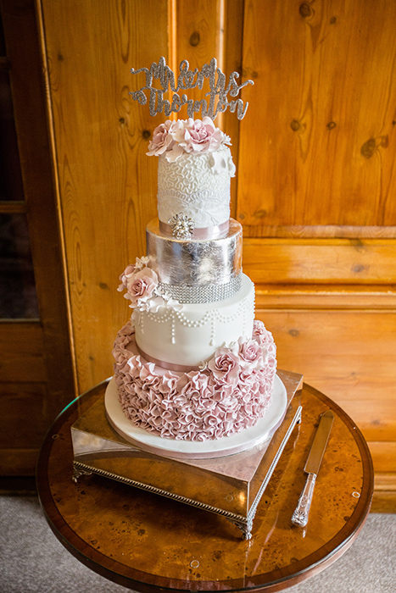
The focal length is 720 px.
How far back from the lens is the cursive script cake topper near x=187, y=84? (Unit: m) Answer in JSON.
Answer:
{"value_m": 1.38}
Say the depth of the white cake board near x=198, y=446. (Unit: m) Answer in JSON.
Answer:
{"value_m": 1.43}
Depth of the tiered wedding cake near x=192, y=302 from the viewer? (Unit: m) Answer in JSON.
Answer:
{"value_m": 1.43}
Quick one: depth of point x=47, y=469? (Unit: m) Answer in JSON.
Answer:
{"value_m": 1.58}
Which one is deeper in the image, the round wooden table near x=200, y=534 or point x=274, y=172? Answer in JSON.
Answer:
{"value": "point x=274, y=172"}
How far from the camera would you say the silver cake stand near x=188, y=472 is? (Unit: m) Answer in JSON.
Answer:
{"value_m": 1.42}
